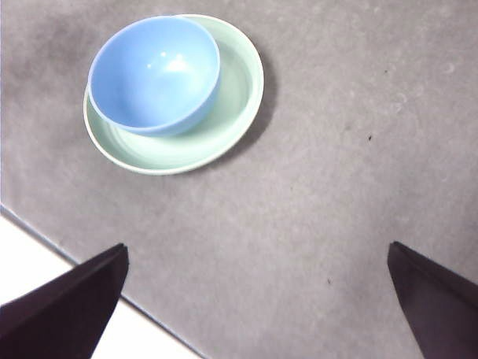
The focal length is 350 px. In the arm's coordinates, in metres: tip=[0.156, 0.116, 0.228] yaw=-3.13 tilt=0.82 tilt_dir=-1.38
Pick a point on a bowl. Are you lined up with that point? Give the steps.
Bowl: at (155, 73)
Where the gripper would land if lowered vertically: (301, 303)
Error right in the image ≈ -0.151 m
Error up in the image ≈ 0.242 m
Image right, in the arm's axes = (cos(yaw), sin(yaw)) = (cos(-3.13), sin(-3.13)) = (-1.000, -0.012)
Image up, in the arm's axes = (-sin(yaw), cos(yaw)) = (0.012, -1.000)
Move = error right × image right + error up × image up = -0.151 × (-1.000, -0.012) + 0.242 × (0.012, -1.000) = (0.154, -0.240) m
New position = tip + move = (0.156, 0.116) + (0.154, -0.240) = (0.310, -0.124) m
Distance to move = √(0.154² + (-0.240)²) = 0.285 m
Lined up (within 0.02 m)? 0.285 ≥ 0.02, so no
